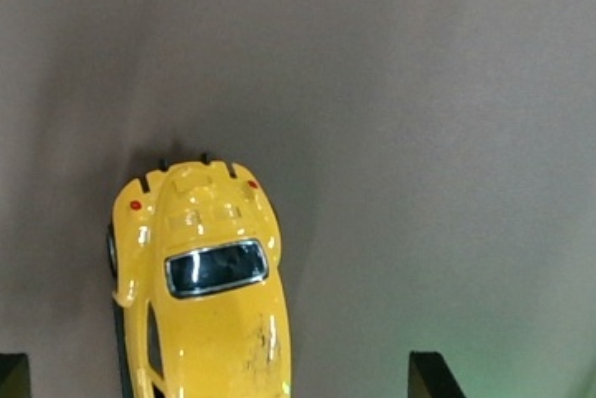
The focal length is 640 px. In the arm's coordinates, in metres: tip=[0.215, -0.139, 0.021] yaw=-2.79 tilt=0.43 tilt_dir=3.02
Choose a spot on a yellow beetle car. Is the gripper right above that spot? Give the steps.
Yellow beetle car: at (205, 355)
Going straight down, the gripper lands at: (220, 364)
Gap right in the image: about -0.005 m
Gap up in the image: about 0.006 m
Image right, in the arm's axes = (cos(yaw), sin(yaw)) = (cos(-2.79), sin(-2.79)) = (-0.939, -0.344)
Image up, in the arm's axes = (-sin(yaw), cos(yaw)) = (0.344, -0.939)
Move = gap right * image right + gap up * image up = -0.005 * (-0.939, -0.344) + 0.006 * (0.344, -0.939) = (0.007, -0.004) m
Goal = tip + move = (0.215, -0.139) + (0.007, -0.004) = (0.222, -0.143) m
Length of the move = sqrt(0.007^2 + (-0.004)^2) = 0.008 m
Lined up (within 0.02 m)? 0.008 < 0.02, so yes
